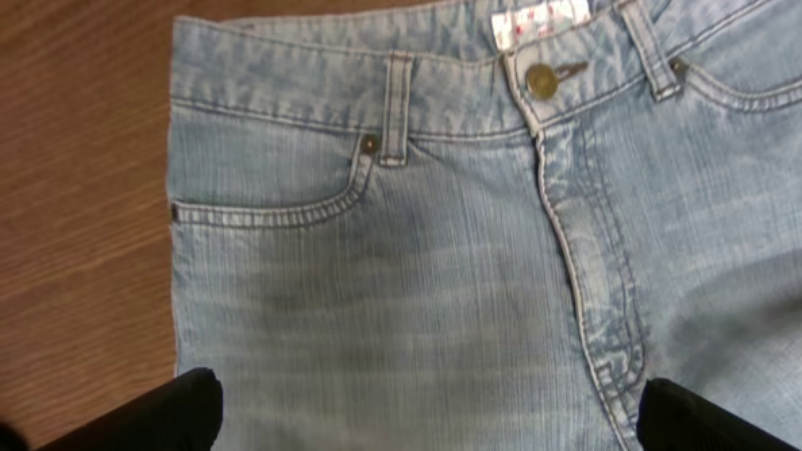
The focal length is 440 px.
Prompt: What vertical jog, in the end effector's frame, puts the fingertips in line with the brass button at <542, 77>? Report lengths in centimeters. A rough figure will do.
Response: Up 5 centimeters

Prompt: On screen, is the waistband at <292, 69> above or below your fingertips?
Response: Above

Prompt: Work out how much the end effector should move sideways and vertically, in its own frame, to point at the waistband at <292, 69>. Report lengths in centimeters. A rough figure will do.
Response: Left 8 centimeters, then up 5 centimeters

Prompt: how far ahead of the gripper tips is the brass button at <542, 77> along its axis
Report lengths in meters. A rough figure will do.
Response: 0.17 meters

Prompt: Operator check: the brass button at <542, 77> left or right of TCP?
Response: Right

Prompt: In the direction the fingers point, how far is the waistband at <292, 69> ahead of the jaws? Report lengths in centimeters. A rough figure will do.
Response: 18 centimeters

